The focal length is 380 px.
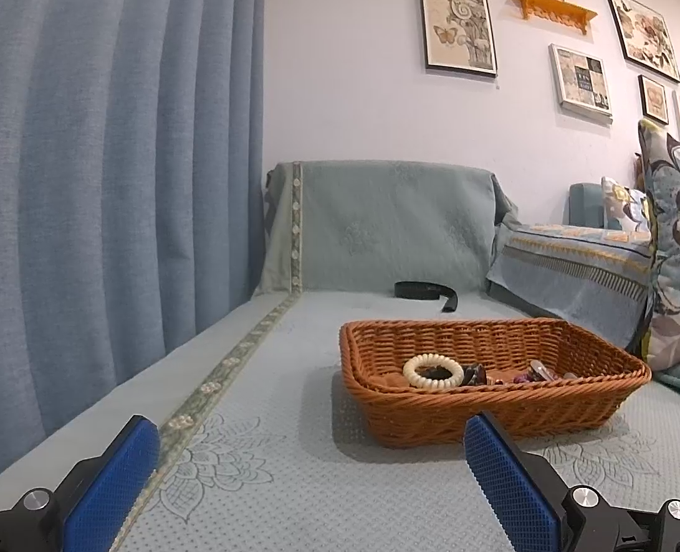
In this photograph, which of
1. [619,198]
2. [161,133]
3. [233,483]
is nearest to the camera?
[233,483]

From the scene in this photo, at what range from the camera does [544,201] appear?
4.609 ft

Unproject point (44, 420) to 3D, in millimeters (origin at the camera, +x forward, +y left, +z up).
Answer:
(357, 378, -178)

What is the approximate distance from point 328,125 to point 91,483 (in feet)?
4.846

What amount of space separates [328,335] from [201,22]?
824 mm

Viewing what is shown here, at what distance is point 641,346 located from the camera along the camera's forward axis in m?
0.480

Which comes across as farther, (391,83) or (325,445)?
(391,83)

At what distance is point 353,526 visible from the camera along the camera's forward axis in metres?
0.193

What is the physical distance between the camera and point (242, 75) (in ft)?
3.747

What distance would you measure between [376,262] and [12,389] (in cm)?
106.2

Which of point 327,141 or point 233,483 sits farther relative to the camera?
point 327,141

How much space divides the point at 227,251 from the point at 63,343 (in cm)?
57.5

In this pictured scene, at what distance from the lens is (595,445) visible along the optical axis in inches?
10.15

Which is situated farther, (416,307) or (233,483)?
(416,307)

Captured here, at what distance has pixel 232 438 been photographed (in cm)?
29.4

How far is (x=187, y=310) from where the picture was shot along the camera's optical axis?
775mm

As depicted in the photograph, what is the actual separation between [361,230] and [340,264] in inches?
5.22

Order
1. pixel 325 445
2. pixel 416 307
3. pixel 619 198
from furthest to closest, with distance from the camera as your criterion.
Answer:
pixel 619 198
pixel 416 307
pixel 325 445

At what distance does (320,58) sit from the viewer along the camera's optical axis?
137.1 cm

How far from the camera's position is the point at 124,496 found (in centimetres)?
7.4

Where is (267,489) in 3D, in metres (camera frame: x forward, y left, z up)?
(0.228, 0.048, -0.145)

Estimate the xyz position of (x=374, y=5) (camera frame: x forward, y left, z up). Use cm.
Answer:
(132.8, -16.6, 115.6)

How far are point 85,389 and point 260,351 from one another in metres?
0.266
